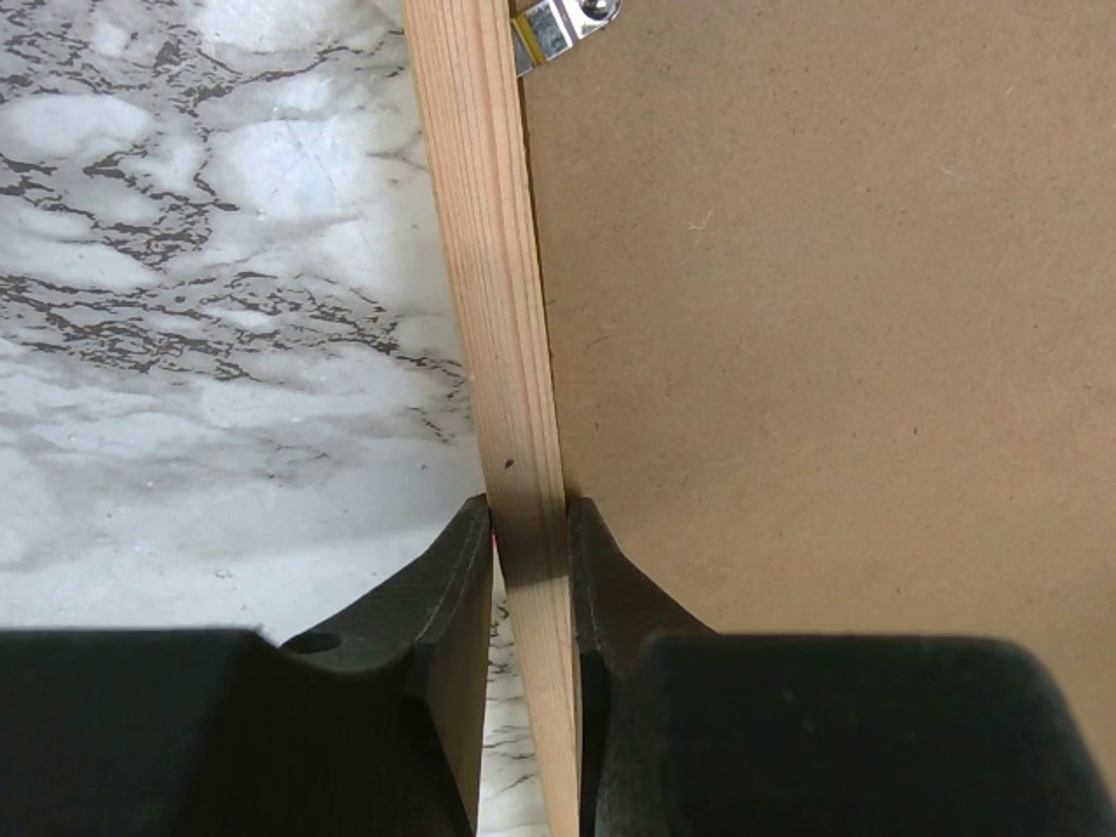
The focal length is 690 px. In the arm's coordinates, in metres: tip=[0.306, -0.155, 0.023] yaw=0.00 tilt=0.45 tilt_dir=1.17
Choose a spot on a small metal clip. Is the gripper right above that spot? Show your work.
Small metal clip: pixel (548, 30)
Where the gripper would land: (532, 513)
Gap right in the picture ≈ 0.004 m
Gap up in the picture ≈ 0.091 m
Picture right, in the arm's axes = (cos(yaw), sin(yaw)) = (cos(0.00), sin(0.00)) = (1.000, 0.000)
Picture up, in the arm's axes = (-sin(yaw), cos(yaw)) = (0.000, 1.000)
Move = gap right × picture right + gap up × picture up = 0.004 × (1.000, 0.000) + 0.091 × (0.000, 1.000) = (0.004, 0.091) m
New position = tip + move = (0.306, -0.155) + (0.004, 0.091) = (0.310, -0.064) m
Distance to move = √(0.004² + 0.091²) = 0.091 m
Lined up (within 0.02 m)? 0.091 ≥ 0.02, so no
